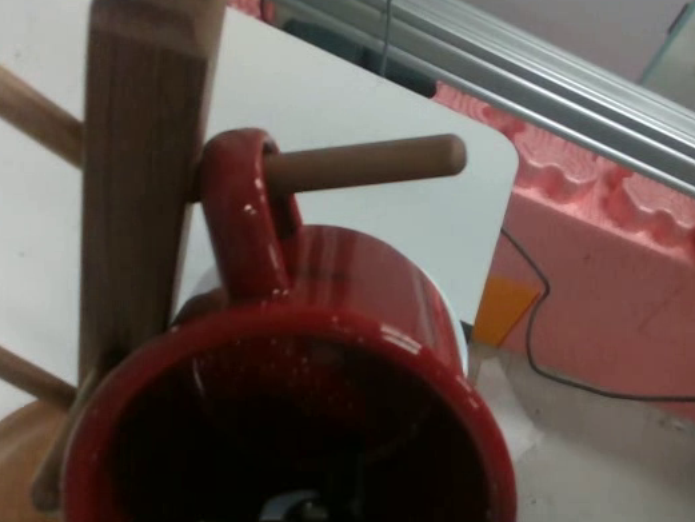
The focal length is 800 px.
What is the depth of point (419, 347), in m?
0.169
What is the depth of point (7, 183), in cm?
48.6
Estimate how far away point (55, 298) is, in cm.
45.3
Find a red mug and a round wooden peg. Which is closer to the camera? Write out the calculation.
Red mug: pixel (288, 433), depth ≈ 26.3 cm
Round wooden peg: pixel (368, 164), depth ≈ 18.0 cm
Depths: 18.0 < 26.3
Answer: round wooden peg
